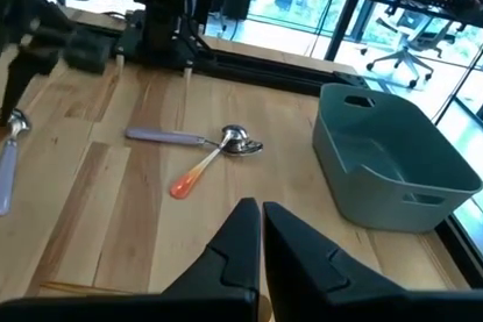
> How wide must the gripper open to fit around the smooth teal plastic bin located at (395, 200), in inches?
~8.6 inches
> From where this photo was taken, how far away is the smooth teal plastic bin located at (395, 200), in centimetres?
~38.1 centimetres
